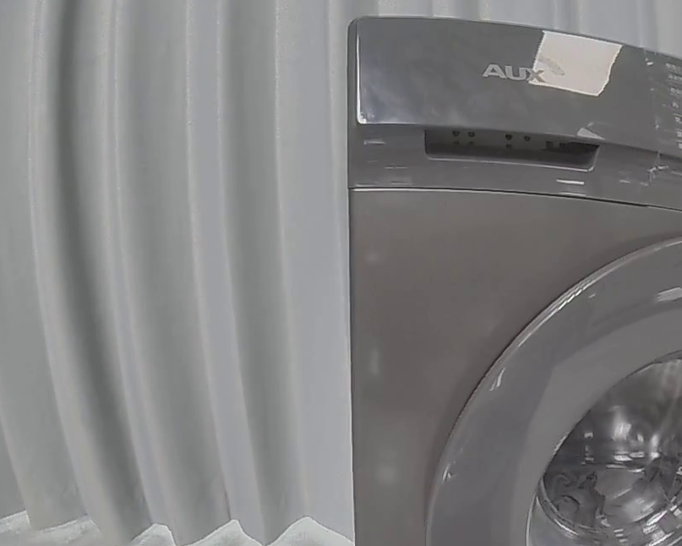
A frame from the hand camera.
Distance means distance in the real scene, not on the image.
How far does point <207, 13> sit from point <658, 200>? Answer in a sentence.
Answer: Measured point to point, point <658, 200> and point <207, 13> are 82.4 centimetres apart.
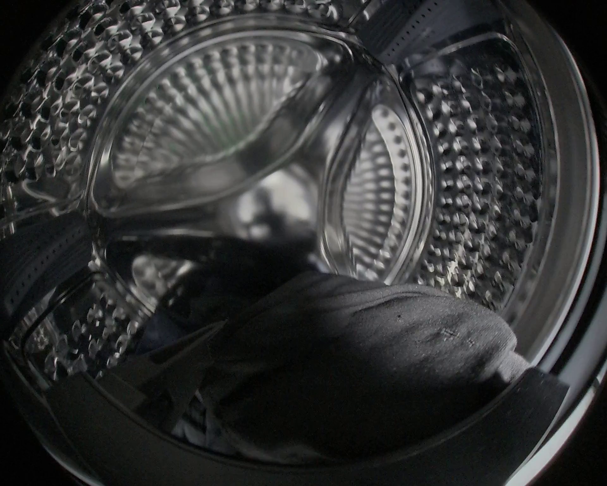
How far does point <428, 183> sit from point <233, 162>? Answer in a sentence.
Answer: Measured point to point, point <233, 162> and point <428, 183> are 28.1 centimetres apart.
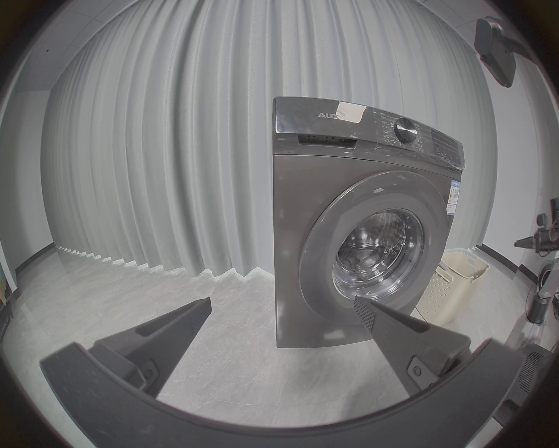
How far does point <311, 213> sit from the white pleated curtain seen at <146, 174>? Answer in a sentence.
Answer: Measured point to point, the white pleated curtain seen at <146, 174> and point <311, 213> are 104.3 centimetres apart.
